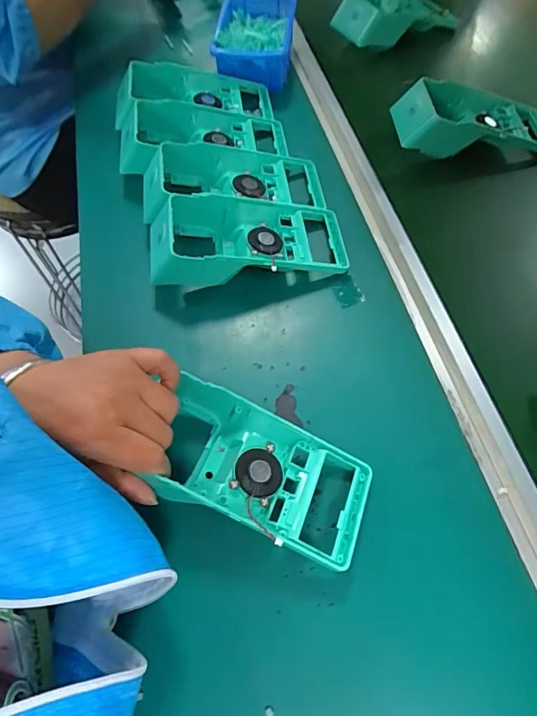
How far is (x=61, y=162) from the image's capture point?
2.522 ft

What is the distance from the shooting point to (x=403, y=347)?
388 mm

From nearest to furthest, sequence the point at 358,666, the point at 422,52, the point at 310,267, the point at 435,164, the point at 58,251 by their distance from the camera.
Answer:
the point at 358,666 → the point at 310,267 → the point at 435,164 → the point at 422,52 → the point at 58,251

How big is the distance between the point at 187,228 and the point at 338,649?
38.0 cm

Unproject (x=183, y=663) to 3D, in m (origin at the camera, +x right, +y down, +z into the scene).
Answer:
(-0.056, 0.201, 0.285)

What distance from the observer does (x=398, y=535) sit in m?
0.317

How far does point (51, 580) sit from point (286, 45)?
61.7 cm

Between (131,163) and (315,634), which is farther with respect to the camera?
(131,163)

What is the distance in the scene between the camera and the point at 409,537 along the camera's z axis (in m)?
0.318

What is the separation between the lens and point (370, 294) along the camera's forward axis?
1.379 ft

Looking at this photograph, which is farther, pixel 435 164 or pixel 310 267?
pixel 435 164

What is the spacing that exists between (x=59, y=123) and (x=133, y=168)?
361 mm

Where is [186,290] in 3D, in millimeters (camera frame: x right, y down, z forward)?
(-80, -66, 421)

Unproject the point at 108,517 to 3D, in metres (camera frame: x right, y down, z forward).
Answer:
(-0.086, 0.086, 0.233)

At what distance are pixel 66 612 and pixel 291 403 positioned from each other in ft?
0.692

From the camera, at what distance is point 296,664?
283 millimetres

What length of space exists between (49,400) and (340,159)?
452mm

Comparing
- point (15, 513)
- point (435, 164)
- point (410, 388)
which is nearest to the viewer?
point (15, 513)

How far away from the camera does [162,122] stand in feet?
1.678

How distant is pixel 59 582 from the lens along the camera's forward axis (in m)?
0.208

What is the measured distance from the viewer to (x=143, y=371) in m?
0.291

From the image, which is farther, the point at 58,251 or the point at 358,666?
the point at 58,251

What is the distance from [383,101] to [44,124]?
1.976 ft
